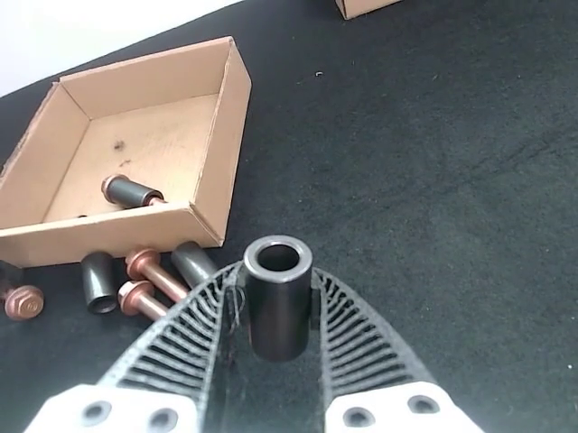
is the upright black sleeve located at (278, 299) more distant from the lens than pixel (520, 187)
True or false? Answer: false
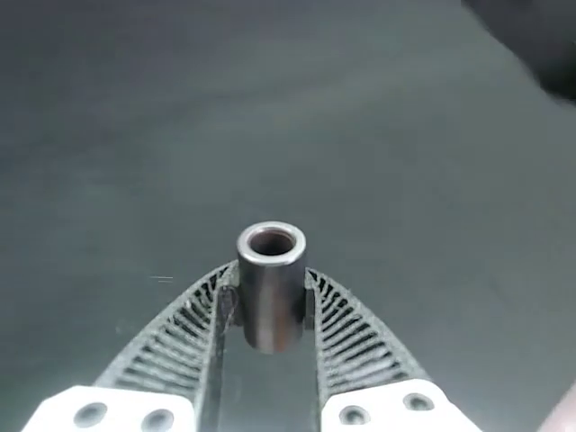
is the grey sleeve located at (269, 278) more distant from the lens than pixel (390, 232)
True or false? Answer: false
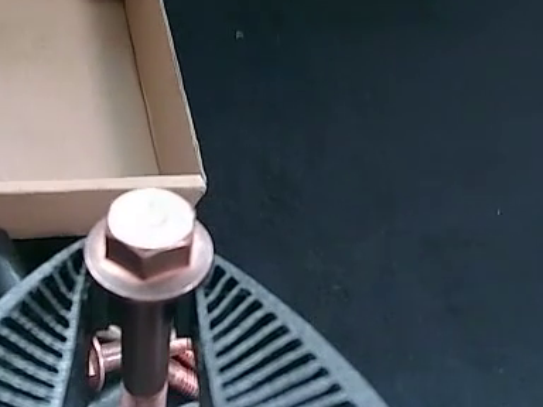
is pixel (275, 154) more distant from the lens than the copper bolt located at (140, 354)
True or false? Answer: true
